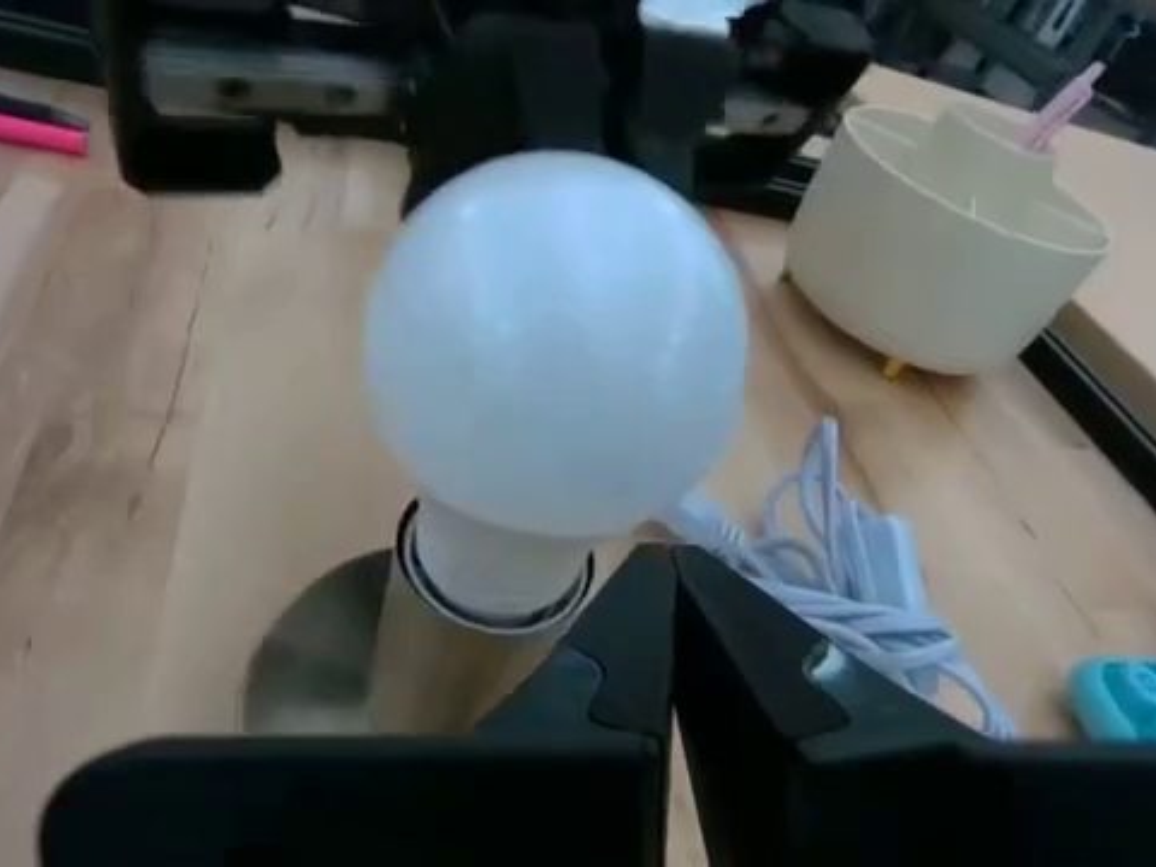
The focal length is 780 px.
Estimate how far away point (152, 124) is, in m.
0.145
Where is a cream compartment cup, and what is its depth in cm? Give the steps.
Location: (947, 229)
Endpoints: (831, 142), (1043, 324)
Size in pixels = √((1043 − 831)² + (324 − 142)²) = 279 px
Actual size ≈ 14.2 cm
Distance = focal length × actual size / size in pixels = 780 × 14.2 / 279 = 39.7 cm
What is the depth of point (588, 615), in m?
0.081
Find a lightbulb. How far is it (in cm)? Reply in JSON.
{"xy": [552, 338], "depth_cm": 10.3}
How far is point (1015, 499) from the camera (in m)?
0.371
